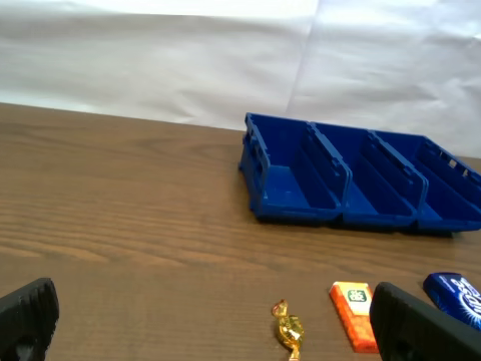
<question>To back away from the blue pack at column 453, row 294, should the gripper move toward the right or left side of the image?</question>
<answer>left</answer>
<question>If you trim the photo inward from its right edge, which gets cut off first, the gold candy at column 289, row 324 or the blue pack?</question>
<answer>the blue pack</answer>
